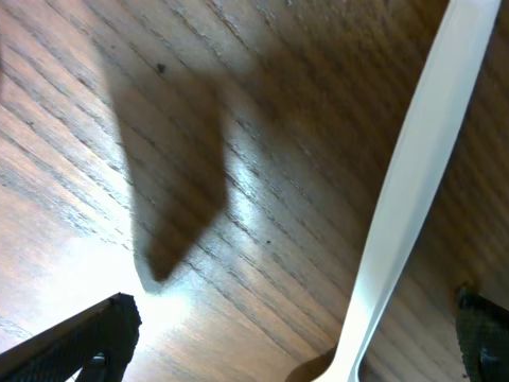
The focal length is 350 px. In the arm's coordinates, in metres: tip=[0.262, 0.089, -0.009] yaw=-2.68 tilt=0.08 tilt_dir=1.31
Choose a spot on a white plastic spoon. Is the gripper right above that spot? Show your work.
White plastic spoon: at (435, 115)
Where the gripper would land: (291, 298)
Gap right in the image ~ 0.029 m
Gap up in the image ~ 0.056 m
Image right, in the arm's axes = (cos(yaw), sin(yaw)) = (cos(-2.68), sin(-2.68)) = (-0.895, -0.445)
Image up, in the arm's axes = (-sin(yaw), cos(yaw)) = (0.445, -0.895)
Move = gap right * image right + gap up * image up = 0.029 * (-0.895, -0.445) + 0.056 * (0.445, -0.895) = (-0.001, -0.063) m
Target = tip + move = (0.262, 0.089) + (-0.001, -0.063) = (0.261, 0.026) m
Length of the move = sqrt((-0.001)**2 + (-0.063)**2) = 0.063 m
Lined up (within 0.02 m)? 0.063 >= 0.02, so no
